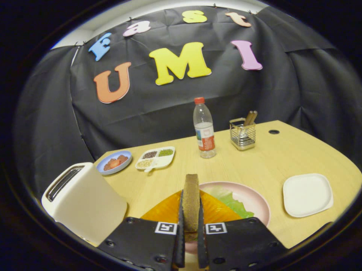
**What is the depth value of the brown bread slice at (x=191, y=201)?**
9.6 centimetres

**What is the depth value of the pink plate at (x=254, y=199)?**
17.4 centimetres

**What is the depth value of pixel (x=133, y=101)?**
71.8 centimetres

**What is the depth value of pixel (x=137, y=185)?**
34.1 centimetres

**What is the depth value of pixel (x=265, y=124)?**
57.7 centimetres

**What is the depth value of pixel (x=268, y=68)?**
55.4 centimetres

